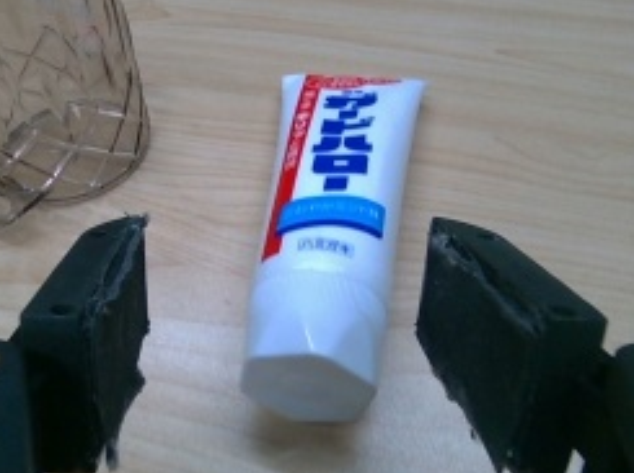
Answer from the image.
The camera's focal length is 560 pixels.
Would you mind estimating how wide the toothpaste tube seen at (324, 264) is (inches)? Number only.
1.5
